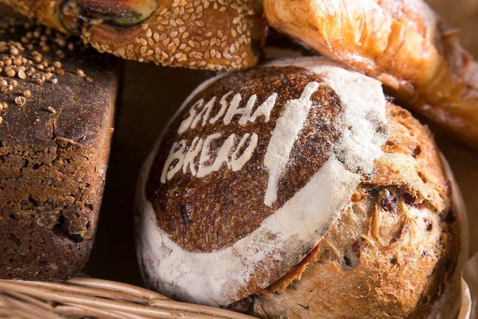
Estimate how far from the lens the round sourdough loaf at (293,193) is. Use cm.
28.9
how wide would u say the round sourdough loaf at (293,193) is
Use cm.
18.0
